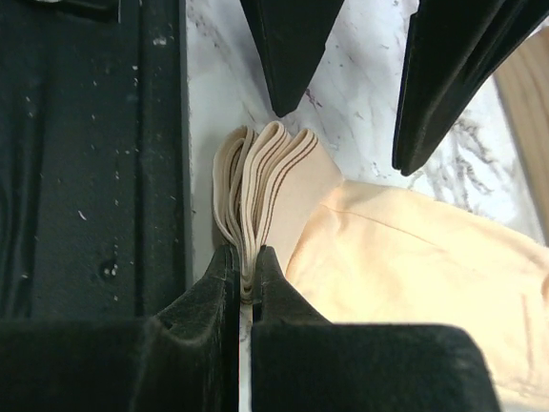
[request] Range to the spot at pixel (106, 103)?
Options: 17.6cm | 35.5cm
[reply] 17.6cm
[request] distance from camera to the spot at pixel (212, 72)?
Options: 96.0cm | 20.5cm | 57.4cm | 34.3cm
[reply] 20.5cm
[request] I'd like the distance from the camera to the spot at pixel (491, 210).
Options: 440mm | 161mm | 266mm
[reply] 266mm
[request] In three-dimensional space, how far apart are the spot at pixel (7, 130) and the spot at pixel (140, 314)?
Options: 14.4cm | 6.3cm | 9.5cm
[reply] 9.5cm
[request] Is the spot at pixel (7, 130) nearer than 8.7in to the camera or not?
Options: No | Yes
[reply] Yes
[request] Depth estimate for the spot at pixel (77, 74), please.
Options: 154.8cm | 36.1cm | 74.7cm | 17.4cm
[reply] 17.4cm
